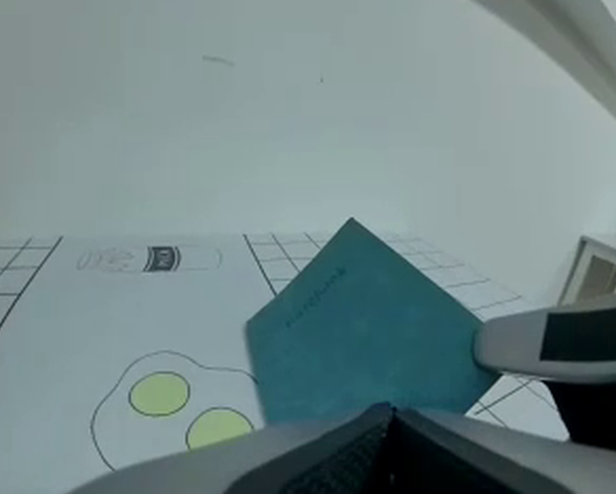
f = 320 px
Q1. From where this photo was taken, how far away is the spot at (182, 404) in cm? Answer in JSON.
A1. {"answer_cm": 22.7}

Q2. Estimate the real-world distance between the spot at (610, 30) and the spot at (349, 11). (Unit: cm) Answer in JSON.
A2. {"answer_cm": 86.5}

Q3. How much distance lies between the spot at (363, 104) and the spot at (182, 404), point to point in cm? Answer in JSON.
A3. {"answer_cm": 55.3}

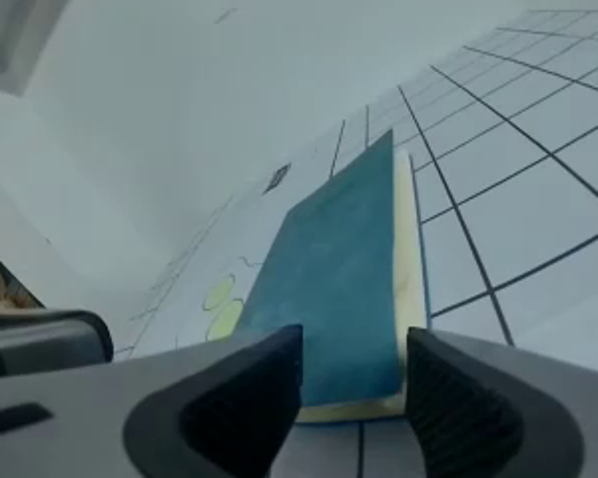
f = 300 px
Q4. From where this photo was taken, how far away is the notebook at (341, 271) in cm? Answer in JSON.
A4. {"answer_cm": 15.9}

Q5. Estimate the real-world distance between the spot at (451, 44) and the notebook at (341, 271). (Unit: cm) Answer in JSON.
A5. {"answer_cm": 47.5}

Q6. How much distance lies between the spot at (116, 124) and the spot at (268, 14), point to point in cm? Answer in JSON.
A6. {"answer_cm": 43.0}

